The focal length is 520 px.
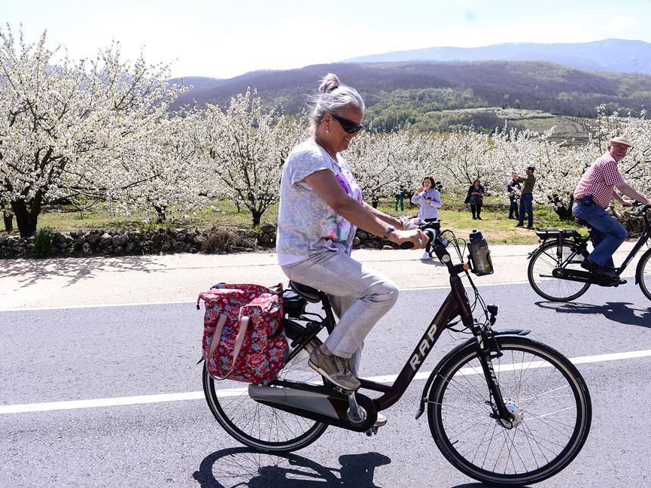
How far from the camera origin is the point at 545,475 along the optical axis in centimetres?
307

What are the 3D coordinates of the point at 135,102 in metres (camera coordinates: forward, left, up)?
(12.79, 4.66, 3.46)

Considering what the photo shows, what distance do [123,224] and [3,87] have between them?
594cm

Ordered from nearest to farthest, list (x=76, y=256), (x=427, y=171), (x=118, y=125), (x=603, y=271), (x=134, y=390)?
1. (x=134, y=390)
2. (x=603, y=271)
3. (x=76, y=256)
4. (x=118, y=125)
5. (x=427, y=171)

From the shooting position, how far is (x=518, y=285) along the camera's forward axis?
8026 mm

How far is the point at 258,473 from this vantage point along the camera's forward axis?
3177 millimetres

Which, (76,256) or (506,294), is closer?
(506,294)

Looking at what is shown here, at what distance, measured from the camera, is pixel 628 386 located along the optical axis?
435cm

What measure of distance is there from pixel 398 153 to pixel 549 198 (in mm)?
11166

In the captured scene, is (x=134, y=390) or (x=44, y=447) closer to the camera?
(x=44, y=447)

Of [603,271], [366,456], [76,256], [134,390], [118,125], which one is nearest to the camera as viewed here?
[366,456]

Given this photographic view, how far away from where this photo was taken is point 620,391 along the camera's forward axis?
4.25 meters

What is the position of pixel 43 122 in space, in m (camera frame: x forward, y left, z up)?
(11.22, 6.06, 2.62)

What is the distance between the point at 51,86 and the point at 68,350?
27.1ft

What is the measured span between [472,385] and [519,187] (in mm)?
20095

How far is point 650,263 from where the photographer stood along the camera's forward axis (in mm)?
6965

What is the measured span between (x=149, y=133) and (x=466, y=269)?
10680 mm

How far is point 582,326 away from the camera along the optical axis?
235 inches

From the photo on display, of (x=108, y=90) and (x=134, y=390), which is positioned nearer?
(x=134, y=390)

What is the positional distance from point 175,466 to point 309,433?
2.77ft

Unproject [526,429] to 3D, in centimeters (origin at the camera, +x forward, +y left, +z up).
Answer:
(341, -131, -121)

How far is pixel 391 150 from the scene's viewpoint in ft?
98.6

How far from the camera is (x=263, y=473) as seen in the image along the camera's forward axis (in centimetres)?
318
